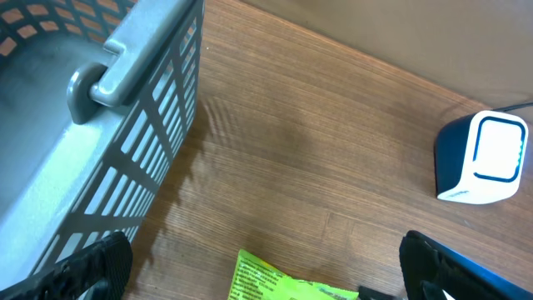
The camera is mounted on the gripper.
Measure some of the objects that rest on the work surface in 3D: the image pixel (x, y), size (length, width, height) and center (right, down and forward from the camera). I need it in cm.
1. blue and white speaker: [479, 157], [11.3, 8.3, 9.1], [30.4, 1.8, 38.6] cm

